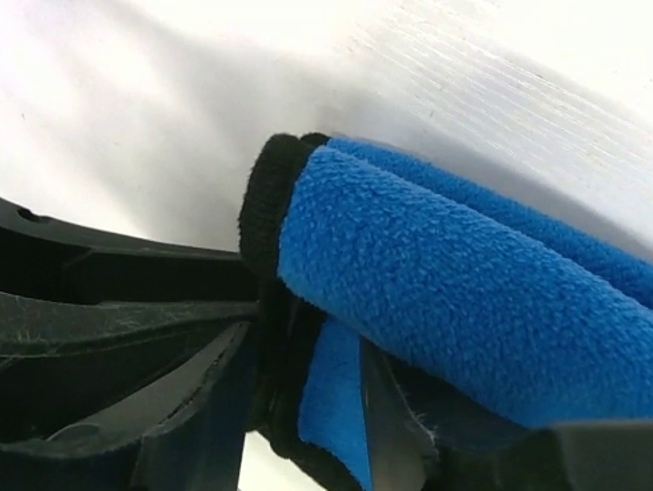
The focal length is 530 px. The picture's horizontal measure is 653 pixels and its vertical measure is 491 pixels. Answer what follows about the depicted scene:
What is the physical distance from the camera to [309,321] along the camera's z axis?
15.3 cm

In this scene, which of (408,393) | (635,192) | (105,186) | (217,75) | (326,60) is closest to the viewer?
(408,393)

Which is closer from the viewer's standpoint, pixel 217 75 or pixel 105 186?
pixel 217 75

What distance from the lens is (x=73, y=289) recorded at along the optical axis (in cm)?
15.1

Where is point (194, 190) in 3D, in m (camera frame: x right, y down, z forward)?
(-0.052, -0.021, 0.207)

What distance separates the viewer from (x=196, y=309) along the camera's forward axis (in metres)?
0.145

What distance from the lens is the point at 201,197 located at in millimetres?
205

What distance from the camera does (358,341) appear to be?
0.141 metres

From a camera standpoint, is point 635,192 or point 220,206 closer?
point 635,192

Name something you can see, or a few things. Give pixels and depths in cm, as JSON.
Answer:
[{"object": "blue towel", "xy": [495, 301], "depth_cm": 8.9}]

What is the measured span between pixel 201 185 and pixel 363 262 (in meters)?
0.126

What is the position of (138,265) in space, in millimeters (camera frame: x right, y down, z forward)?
(-56, 6, 155)

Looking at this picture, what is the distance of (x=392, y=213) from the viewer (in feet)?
0.304

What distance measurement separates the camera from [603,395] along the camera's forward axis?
0.278 ft

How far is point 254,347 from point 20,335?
0.185 feet

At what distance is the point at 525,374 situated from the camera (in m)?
0.089

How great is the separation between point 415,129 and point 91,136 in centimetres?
16.6

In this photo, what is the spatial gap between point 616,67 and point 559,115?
0.56 inches
